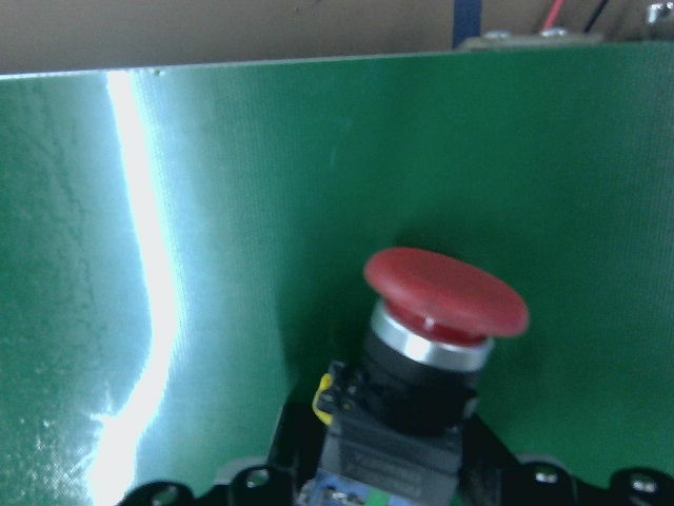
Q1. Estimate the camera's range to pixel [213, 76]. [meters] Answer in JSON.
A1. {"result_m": 0.126}

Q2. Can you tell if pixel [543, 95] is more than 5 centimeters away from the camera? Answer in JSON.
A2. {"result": true}

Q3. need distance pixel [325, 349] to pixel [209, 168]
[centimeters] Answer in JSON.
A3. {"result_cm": 6.2}

